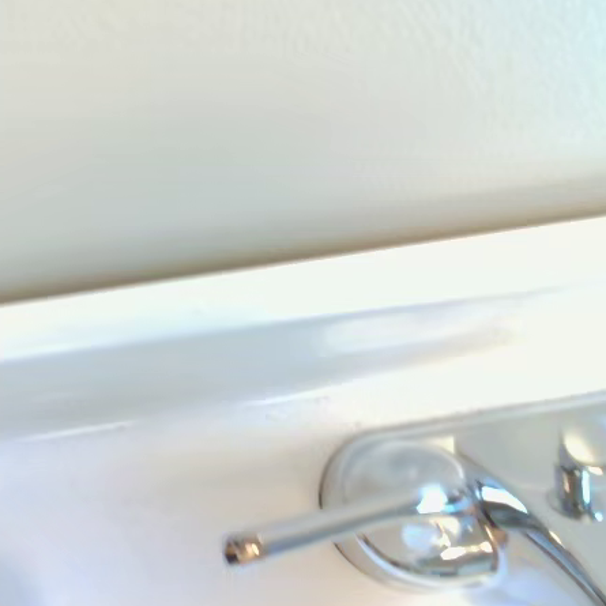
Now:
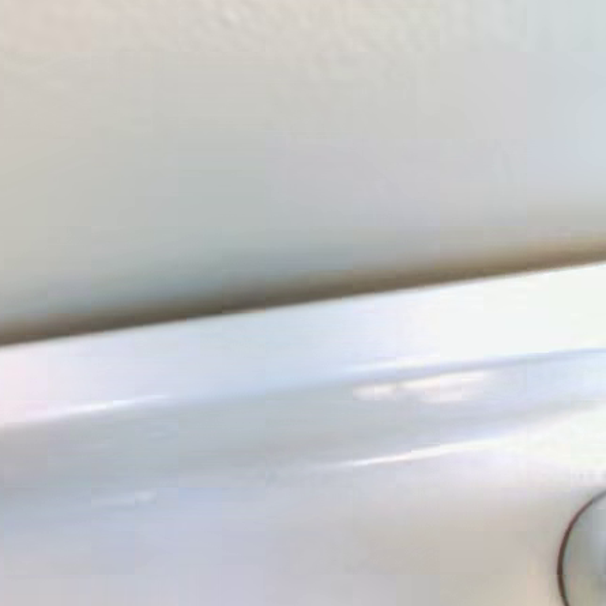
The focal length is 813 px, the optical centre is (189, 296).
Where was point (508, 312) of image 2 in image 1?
[285, 291]
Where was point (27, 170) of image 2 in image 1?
out of view
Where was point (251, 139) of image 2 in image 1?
[87, 163]
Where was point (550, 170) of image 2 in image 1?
[322, 186]
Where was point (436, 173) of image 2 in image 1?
[234, 188]
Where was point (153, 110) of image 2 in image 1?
[10, 143]
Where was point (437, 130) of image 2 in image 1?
[228, 157]
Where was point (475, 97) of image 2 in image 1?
[252, 134]
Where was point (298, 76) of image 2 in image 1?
[116, 119]
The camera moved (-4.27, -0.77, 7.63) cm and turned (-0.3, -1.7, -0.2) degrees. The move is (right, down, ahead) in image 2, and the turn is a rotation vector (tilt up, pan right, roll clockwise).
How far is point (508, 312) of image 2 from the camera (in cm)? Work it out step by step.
In image 1: (285, 291)
Lens distortion: small
With the camera's turn undone = (285, 291) rotated by (0.3, 1.7, 0.2) degrees = (310, 287)
Disparity in x = 310 - 508 = -198 px
Pixels from centre = 310 - 189 = 121 px
Depth = (focal length * move right - pixels from centre * move ahead) / disparity = (813 * (-4.27) - 121 * 7.63) / (-198) = (-3471.51 - 923.23) / (-198) = -4394.74 / (-198) = 22.2 cm
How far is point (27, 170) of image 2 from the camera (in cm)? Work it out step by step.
In image 1: out of view, so can't triangulate
Depth ~ 20.6 cm
